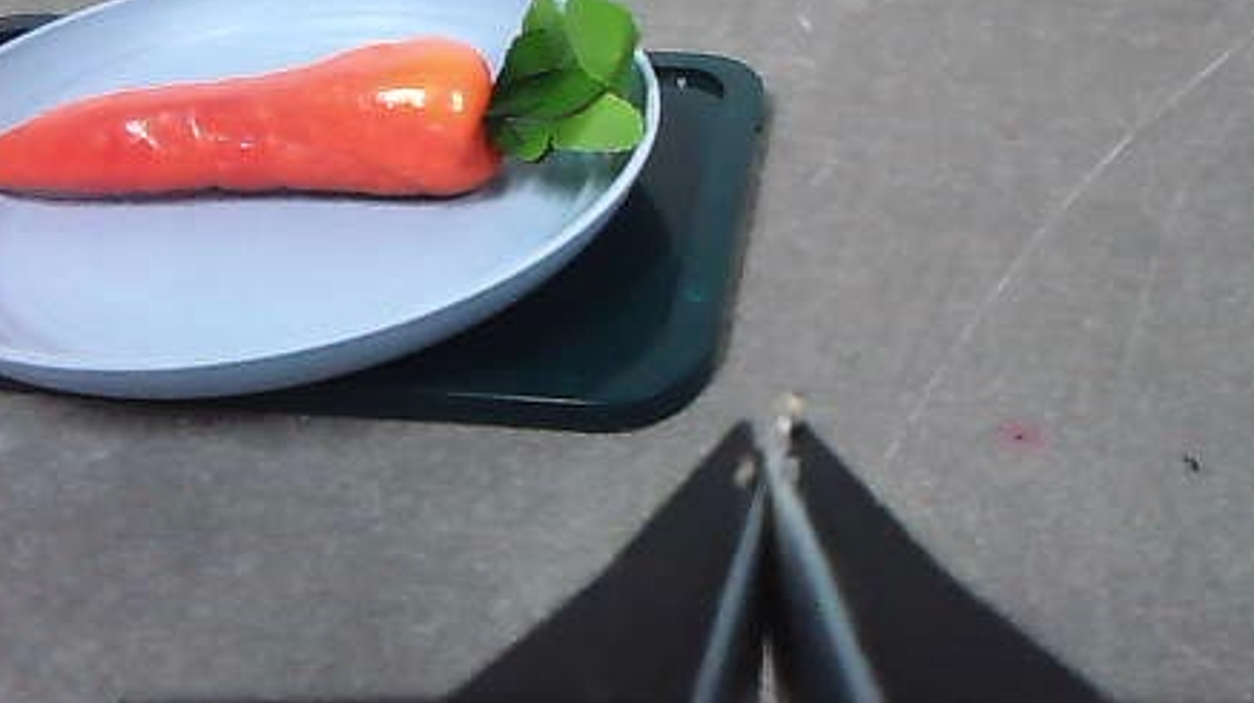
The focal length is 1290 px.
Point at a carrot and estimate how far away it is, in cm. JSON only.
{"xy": [411, 116], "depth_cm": 33.1}
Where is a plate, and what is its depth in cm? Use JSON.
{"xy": [219, 294], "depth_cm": 32.1}
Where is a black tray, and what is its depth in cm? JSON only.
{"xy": [615, 345], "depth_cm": 30.8}
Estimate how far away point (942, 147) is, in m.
0.391
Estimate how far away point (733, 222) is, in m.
0.347
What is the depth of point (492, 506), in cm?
27.9
